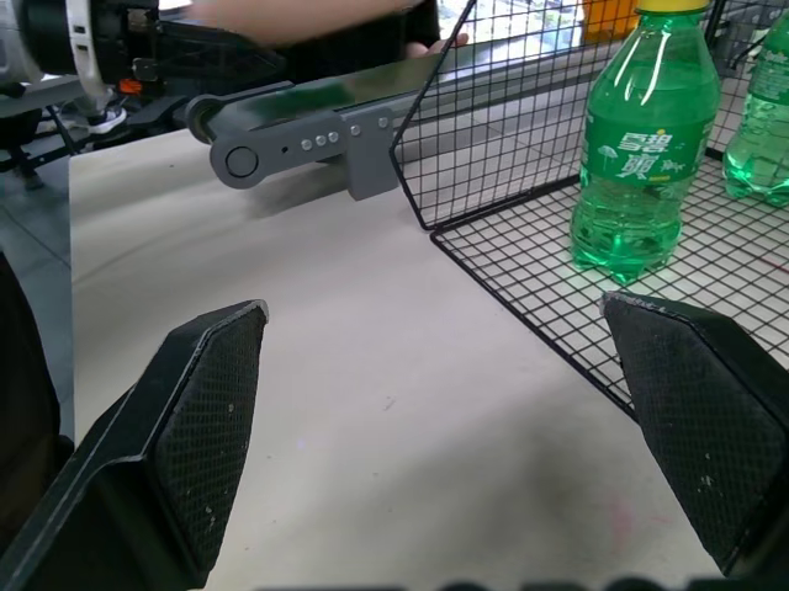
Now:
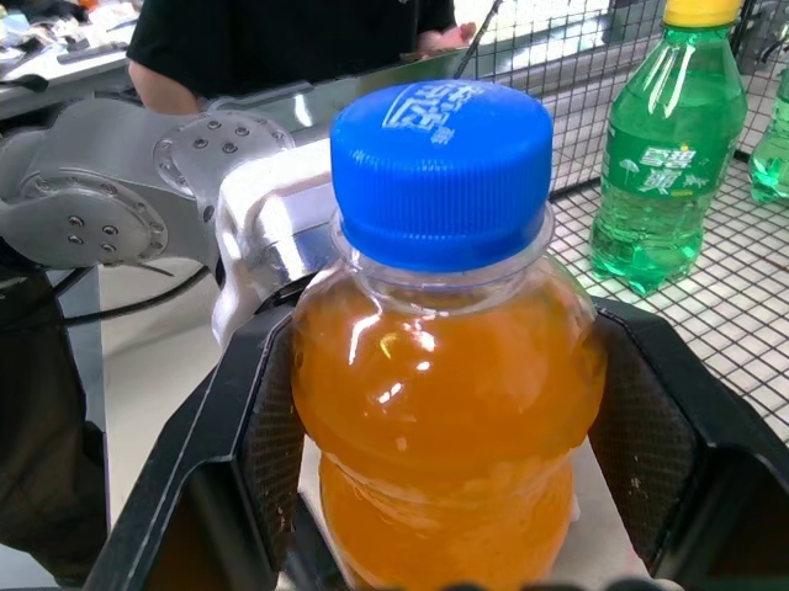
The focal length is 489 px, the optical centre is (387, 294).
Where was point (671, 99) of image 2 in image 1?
[647, 84]
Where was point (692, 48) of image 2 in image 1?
[667, 34]
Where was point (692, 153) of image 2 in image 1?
[668, 137]
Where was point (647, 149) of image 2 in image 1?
[625, 134]
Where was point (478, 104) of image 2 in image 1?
moved
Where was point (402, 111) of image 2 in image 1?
moved
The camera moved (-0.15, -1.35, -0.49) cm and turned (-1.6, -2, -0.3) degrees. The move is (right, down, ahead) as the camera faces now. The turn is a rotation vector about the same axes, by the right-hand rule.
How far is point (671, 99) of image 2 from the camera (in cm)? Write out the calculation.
Same point in image 1: (647, 84)
Lens distortion: small
Without the rotation = (647, 84) rotated by (1.6, 2, 0.3) degrees = (674, 65)
Shift in y = 65 - 99 = -34 px
Pixels from centre = 65 - 294 = -229 px
Depth = (focal length * move down - pixels from centre * move ahead) / shift = (489 * (-1.35) - (-229) * (-0.49)) / (-34) = (-660.15 - 112.21) / (-34) = -772.36 / (-34) = 22.7 cm
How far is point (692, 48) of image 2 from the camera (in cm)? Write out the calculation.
Same point in image 1: (667, 34)
Lens distortion: small
Without the rotation = (667, 34) rotated by (1.6, 2, 0.3) degrees = (696, 12)
Shift in y = 12 - 48 = -36 px
Pixels from centre = 12 - 294 = -282 px
Depth = (focal length * move down - pixels from centre * move ahead) / shift = (489 * (-1.35) - (-282) * (-0.49)) / (-36) = (-660.15 - 138.18) / (-36) = -798.33 / (-36) = 22.2 cm
